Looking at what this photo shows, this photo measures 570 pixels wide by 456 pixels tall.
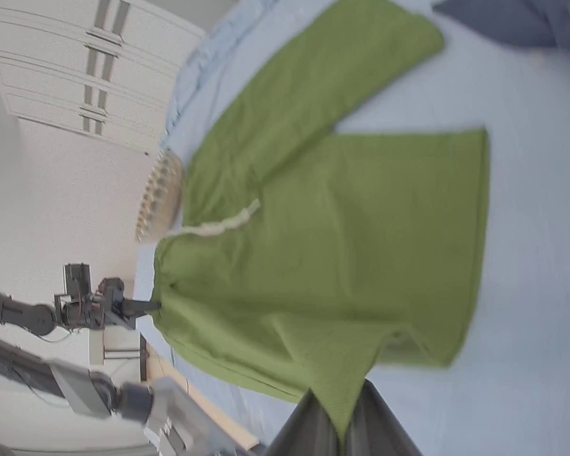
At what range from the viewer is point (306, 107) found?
251mm

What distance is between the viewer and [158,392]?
438 mm

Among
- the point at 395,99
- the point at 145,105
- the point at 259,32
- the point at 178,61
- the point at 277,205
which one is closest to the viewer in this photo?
the point at 395,99

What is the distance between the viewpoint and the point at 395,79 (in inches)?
7.30

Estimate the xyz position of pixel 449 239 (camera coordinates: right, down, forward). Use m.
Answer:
(0.097, 0.005, 0.125)

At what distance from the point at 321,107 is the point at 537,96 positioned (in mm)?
185

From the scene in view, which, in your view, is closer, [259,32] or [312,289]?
[312,289]

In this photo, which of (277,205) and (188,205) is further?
(188,205)

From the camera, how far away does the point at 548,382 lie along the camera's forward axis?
62 millimetres

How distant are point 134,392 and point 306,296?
48.2 centimetres

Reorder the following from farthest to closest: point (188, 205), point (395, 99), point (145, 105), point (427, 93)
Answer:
point (145, 105)
point (188, 205)
point (395, 99)
point (427, 93)

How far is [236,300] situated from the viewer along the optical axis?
0.893ft

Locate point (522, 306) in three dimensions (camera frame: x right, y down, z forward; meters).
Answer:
(0.119, 0.038, 0.085)

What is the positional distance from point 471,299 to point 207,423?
420 mm

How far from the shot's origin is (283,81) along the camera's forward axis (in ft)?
1.040

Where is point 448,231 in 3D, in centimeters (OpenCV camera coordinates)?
(9.7, 0.0, 12.7)

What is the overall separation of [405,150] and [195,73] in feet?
3.263

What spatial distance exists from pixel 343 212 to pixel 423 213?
0.062 meters

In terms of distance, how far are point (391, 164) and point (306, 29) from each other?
1.005 feet

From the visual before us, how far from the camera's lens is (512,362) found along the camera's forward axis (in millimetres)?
80

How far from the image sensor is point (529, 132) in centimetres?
9.7

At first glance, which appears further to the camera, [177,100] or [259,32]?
[177,100]

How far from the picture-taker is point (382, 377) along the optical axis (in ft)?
0.449
